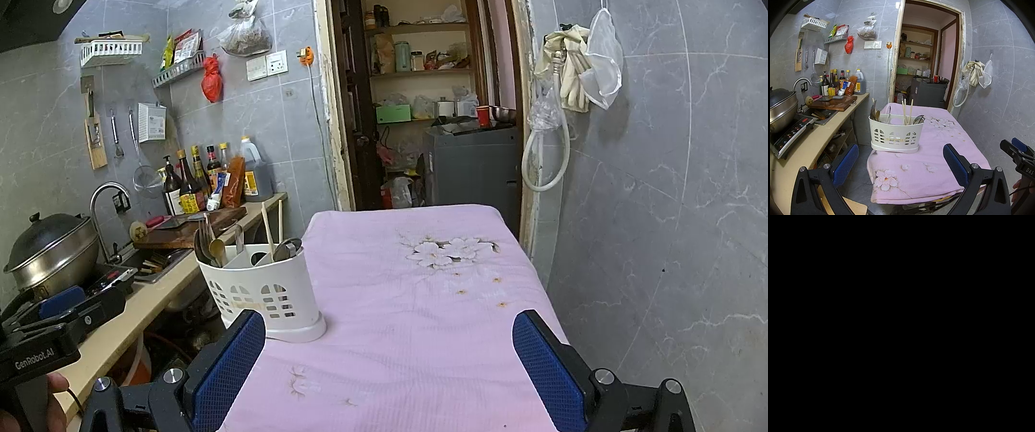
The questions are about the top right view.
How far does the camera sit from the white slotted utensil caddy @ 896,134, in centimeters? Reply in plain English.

In this image, the depth of the white slotted utensil caddy @ 896,134 is roughly 32.6 cm.

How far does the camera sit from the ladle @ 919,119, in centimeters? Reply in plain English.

In this image, the depth of the ladle @ 919,119 is roughly 33.5 cm.

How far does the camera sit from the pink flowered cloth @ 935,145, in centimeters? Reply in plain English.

In this image, the depth of the pink flowered cloth @ 935,145 is roughly 41.5 cm.

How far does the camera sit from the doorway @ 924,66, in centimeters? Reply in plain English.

In this image, the depth of the doorway @ 924,66 is roughly 211.7 cm.

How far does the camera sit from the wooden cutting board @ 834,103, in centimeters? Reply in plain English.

In this image, the depth of the wooden cutting board @ 834,103 is roughly 62.1 cm.

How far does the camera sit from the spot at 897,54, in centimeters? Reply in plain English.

In this image, the depth of the spot at 897,54 is roughly 88.1 cm.

